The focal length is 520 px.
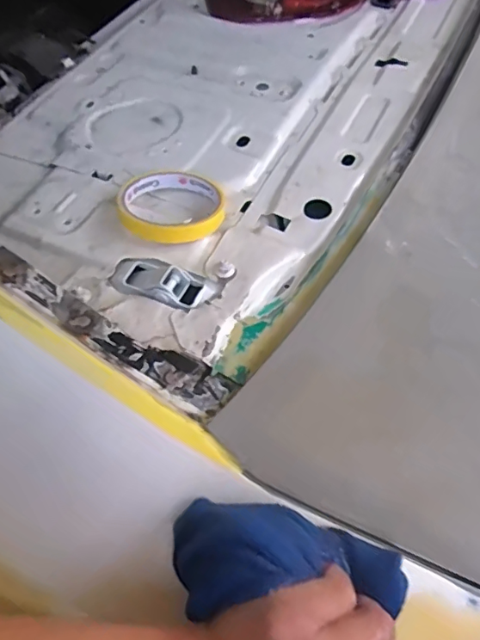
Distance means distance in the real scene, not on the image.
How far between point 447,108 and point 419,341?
255mm

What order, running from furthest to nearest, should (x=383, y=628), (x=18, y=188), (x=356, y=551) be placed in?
1. (x=18, y=188)
2. (x=356, y=551)
3. (x=383, y=628)

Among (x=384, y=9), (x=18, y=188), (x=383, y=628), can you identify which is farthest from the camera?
(x=384, y=9)

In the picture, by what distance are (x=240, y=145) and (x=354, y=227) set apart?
0.502ft

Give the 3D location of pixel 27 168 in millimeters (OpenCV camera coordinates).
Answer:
(-202, -144, 515)

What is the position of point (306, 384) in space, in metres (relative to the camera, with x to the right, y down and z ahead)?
(0.045, 0.044, 0.349)

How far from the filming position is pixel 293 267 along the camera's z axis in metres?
0.419

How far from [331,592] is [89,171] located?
40.9cm

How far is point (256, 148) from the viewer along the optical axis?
0.507 meters

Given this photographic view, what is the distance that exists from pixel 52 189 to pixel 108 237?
97mm

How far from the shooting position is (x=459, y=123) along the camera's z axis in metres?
0.471

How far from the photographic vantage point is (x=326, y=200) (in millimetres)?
458

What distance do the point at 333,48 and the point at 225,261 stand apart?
13.87 inches

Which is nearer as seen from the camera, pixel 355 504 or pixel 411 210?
pixel 355 504

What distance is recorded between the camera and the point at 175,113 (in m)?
0.531

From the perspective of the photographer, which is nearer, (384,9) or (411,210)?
(411,210)

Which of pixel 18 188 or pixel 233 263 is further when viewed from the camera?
pixel 18 188

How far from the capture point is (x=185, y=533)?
1.030 feet

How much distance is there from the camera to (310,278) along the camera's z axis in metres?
0.405

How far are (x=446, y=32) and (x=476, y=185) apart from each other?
279 mm

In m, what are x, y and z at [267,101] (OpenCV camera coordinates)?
(0.030, -0.230, 0.551)

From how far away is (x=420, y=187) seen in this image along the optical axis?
0.429 m

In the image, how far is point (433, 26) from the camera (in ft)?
2.020
